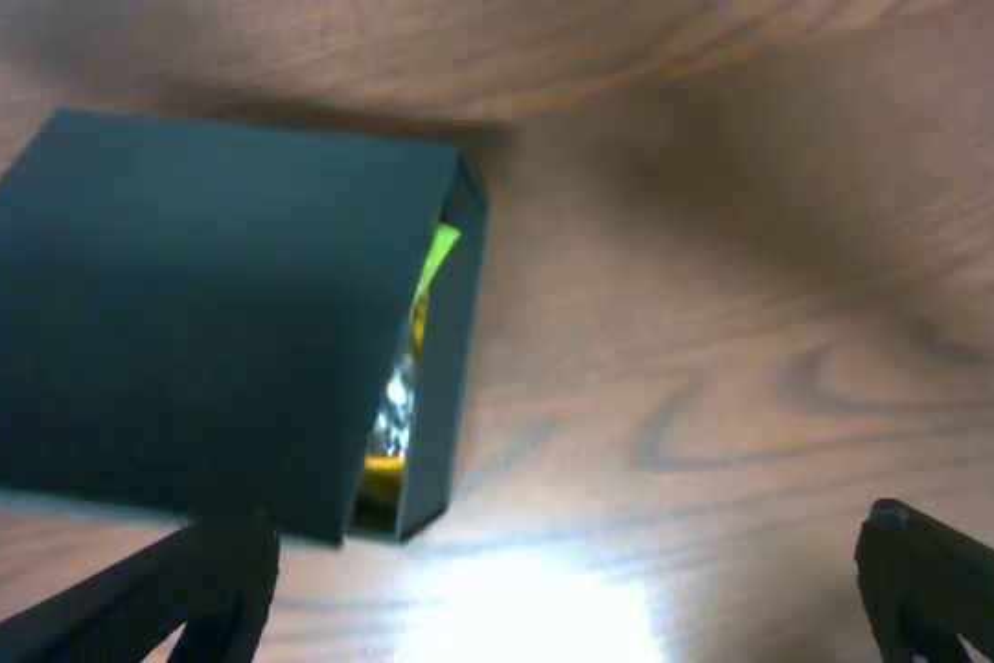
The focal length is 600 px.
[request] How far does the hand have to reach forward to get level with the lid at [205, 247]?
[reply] 169 millimetres
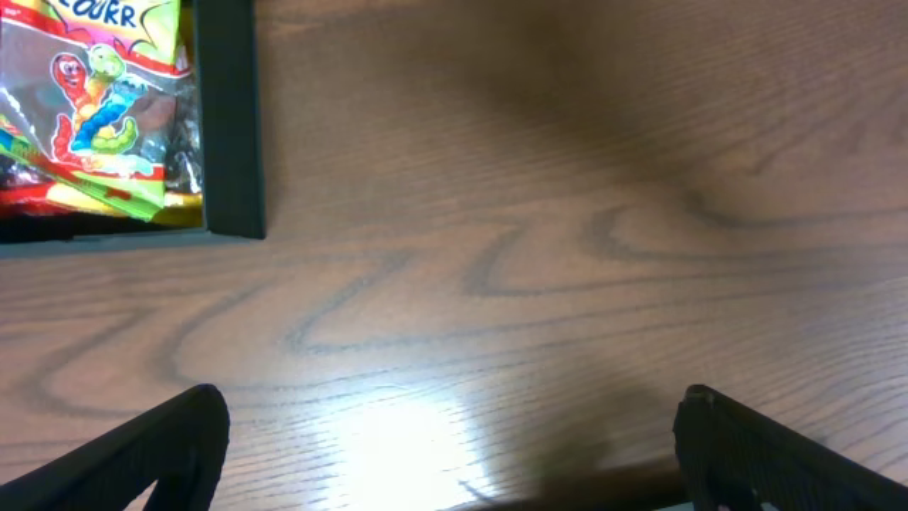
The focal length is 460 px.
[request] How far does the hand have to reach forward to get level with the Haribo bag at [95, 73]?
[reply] 197 millimetres
